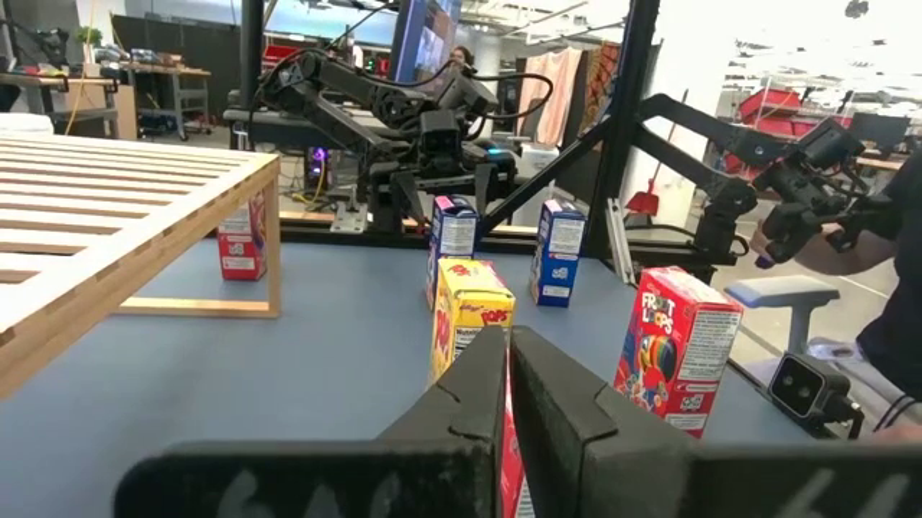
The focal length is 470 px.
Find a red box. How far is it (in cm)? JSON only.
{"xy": [686, 317], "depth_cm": 34.2}
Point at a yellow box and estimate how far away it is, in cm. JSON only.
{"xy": [476, 301], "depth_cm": 30.4}
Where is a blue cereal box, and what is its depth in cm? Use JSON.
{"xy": [453, 235], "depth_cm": 50.0}
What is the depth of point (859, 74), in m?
3.645
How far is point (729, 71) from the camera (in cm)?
393.2
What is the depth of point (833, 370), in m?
0.406
